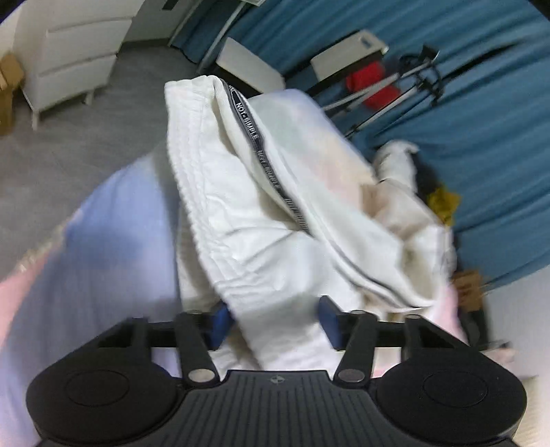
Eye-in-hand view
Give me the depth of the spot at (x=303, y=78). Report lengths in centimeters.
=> 114.9 cm
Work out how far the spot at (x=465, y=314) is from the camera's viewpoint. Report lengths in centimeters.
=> 154.4 cm
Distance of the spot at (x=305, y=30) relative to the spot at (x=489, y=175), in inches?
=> 59.2 in
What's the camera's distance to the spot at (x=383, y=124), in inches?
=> 54.1 in
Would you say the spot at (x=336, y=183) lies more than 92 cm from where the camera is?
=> No
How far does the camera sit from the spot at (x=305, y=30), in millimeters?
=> 1176 mm
